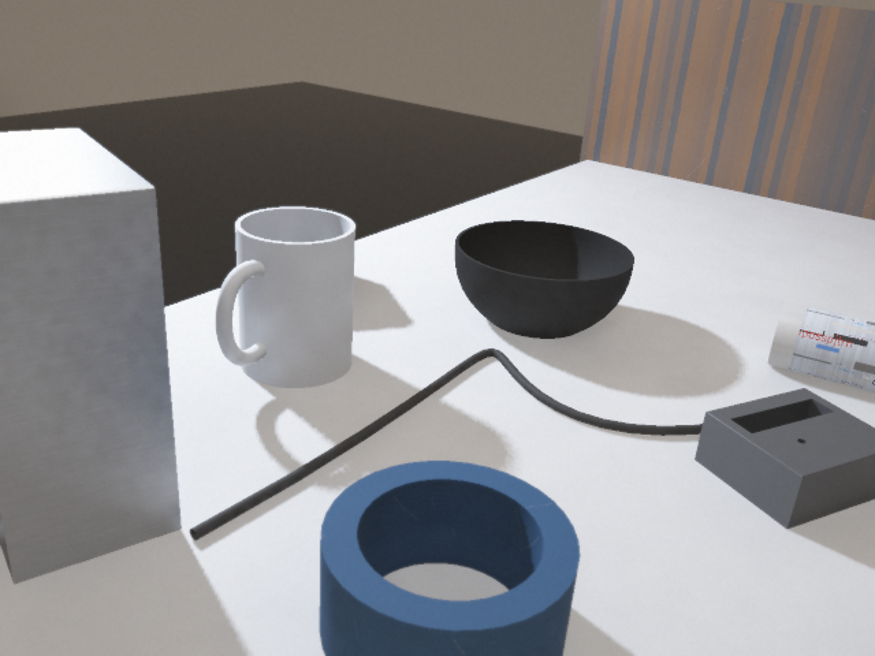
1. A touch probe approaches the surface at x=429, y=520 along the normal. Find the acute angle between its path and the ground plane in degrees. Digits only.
0
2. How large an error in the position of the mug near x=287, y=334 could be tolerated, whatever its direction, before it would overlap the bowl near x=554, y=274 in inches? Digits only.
3.7
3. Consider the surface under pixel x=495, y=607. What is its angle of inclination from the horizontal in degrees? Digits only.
0
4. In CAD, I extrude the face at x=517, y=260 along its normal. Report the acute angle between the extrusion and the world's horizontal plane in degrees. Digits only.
27
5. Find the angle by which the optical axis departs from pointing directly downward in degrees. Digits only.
65
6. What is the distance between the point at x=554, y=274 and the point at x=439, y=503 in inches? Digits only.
14.2
